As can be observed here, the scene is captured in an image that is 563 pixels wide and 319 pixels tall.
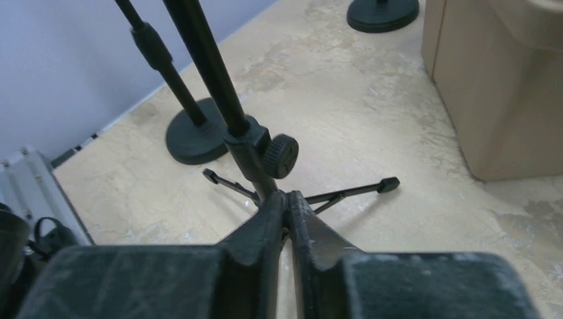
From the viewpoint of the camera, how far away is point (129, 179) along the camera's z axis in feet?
1.21

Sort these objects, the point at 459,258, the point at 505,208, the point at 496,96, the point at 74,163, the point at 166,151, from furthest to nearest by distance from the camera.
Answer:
the point at 74,163
the point at 166,151
the point at 505,208
the point at 496,96
the point at 459,258

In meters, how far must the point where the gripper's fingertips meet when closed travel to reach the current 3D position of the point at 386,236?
0.14

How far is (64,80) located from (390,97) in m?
0.48

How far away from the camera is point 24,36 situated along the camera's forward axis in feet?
1.26

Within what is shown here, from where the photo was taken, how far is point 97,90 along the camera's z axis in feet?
1.55

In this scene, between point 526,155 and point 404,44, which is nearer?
point 526,155

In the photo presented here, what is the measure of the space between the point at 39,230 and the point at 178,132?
0.631 feet

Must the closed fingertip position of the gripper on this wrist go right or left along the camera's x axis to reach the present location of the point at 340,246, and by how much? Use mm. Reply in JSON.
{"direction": "right", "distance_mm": 19}

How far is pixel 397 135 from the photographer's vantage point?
0.32 metres

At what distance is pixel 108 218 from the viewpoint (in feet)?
1.11

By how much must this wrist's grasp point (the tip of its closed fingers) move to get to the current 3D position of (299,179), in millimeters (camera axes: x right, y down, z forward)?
(15, -9, 162)

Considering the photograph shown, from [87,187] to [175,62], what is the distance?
0.903 feet

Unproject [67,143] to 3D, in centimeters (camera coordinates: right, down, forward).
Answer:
(-36.6, -3.4, 47.5)

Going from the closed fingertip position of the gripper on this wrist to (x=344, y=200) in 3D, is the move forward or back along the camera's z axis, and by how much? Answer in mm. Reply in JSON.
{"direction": "forward", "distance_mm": 135}

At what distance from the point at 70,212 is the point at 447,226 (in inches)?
16.61

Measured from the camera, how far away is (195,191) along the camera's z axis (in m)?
0.33

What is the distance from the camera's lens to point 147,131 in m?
0.42

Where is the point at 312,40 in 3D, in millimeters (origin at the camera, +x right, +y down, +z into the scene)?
(41, -198, 461)

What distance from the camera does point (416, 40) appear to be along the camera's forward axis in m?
0.40

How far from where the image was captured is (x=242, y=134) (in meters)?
0.15

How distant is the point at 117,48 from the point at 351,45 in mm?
375

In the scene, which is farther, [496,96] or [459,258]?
[496,96]

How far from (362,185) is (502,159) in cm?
11.7

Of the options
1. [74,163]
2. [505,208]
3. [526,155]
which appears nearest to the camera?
[526,155]

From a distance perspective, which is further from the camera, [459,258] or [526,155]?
[526,155]

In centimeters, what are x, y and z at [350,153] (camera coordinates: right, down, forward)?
(7.0, -1.1, 31.5)
